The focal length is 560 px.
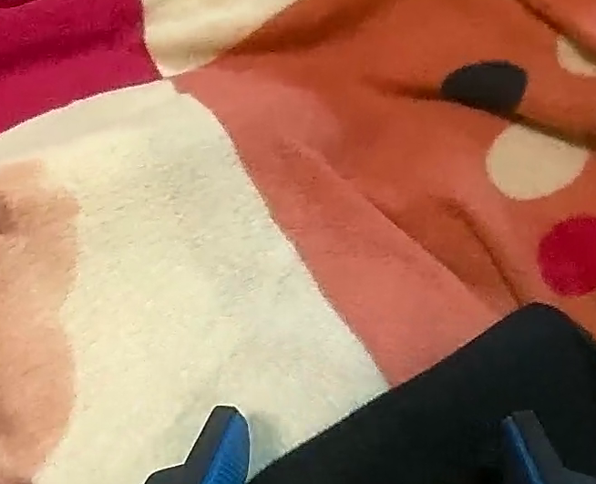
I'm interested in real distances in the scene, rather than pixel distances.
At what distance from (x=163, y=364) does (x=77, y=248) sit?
42 mm

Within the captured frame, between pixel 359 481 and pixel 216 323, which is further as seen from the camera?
pixel 216 323

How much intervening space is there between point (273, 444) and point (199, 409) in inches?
0.78

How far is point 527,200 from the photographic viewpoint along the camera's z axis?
0.181m

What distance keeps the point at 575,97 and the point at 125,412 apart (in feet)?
0.551

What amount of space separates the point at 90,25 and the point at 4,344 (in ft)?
0.525

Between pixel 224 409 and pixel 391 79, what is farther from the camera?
pixel 391 79

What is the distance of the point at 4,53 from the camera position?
21.3cm

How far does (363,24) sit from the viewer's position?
22.4cm

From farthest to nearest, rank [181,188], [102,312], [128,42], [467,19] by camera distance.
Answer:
1. [128,42]
2. [467,19]
3. [181,188]
4. [102,312]

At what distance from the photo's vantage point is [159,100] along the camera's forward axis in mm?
197

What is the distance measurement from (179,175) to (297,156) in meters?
0.041

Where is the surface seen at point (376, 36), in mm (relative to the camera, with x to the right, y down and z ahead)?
(31, -86, 222)

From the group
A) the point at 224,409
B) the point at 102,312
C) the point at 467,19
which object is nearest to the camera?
the point at 224,409

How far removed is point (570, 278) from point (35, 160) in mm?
177

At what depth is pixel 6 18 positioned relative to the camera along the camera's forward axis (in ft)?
0.714

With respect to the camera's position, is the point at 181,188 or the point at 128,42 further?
the point at 128,42

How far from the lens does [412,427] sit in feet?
0.417

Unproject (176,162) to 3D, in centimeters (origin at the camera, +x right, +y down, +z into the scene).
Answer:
(-3.8, -2.5, 17.1)

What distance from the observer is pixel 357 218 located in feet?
0.592

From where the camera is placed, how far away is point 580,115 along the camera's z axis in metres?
0.169

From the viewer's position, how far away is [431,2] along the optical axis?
0.208 m

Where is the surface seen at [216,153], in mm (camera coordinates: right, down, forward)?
(-26, -28, 176)
